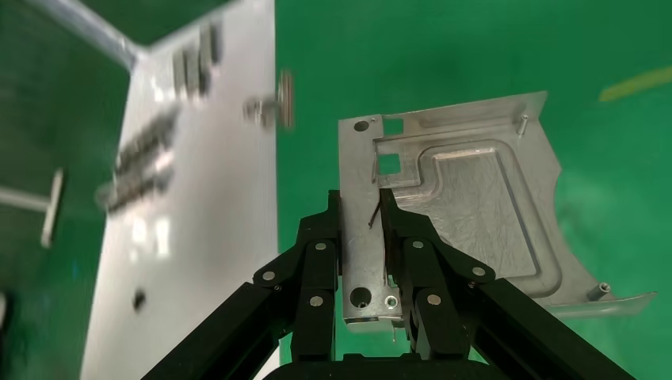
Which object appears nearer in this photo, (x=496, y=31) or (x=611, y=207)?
(x=611, y=207)

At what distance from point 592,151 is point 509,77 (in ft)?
0.326

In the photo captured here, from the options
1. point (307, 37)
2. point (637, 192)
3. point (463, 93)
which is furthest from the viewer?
point (307, 37)

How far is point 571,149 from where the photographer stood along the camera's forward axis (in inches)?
11.28

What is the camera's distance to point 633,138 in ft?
0.894

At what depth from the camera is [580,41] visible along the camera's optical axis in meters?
0.310

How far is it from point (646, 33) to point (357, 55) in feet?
0.871

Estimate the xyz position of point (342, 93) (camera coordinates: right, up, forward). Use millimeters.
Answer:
(7, 116, 398)

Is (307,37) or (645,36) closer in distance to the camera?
(645,36)

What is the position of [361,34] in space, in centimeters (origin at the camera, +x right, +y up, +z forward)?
(3.0, 19.2, 41.2)

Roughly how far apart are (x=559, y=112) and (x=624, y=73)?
2.33 inches

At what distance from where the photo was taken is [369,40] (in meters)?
0.404

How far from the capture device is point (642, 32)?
0.294m

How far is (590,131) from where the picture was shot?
0.936 ft

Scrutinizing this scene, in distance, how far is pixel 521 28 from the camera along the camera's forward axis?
33.6cm

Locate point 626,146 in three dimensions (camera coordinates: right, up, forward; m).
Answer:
(0.231, 0.039, 0.273)

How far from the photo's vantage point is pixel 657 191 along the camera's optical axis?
0.843ft

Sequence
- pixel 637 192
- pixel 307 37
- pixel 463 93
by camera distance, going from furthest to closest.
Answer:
pixel 307 37
pixel 463 93
pixel 637 192

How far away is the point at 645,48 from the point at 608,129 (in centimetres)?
7.9

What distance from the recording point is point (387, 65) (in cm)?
38.3

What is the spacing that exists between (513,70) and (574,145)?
0.301 feet

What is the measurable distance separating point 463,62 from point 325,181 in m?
0.186
